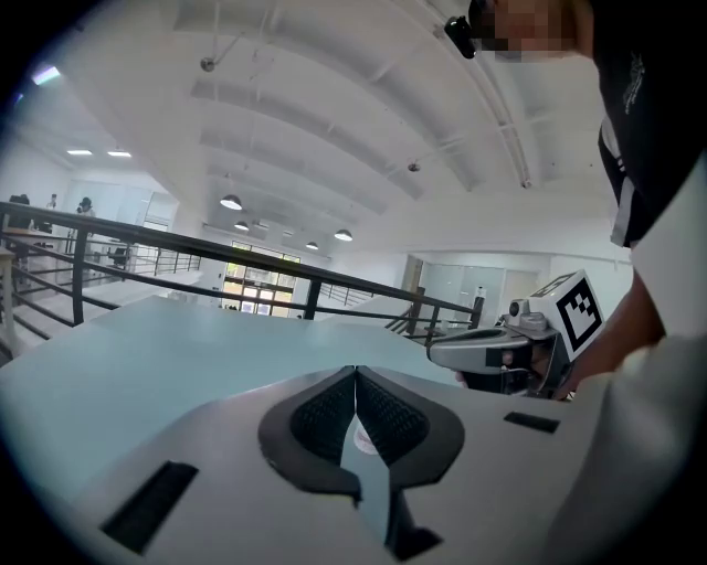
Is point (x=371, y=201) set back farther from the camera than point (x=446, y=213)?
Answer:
yes
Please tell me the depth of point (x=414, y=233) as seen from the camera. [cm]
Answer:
It's roughly 430 cm from the lens.
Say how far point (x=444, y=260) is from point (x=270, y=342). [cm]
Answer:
~572 cm
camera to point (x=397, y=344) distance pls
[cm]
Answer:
78 cm, roughly.
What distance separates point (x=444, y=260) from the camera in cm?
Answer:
About 509 cm.
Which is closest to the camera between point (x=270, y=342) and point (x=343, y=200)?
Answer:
The nearer one is point (x=270, y=342).
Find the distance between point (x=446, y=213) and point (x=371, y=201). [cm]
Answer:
About 229 cm apart.
